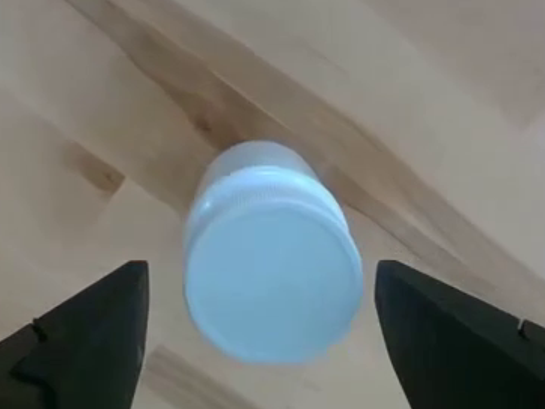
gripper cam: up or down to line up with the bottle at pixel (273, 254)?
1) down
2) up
2
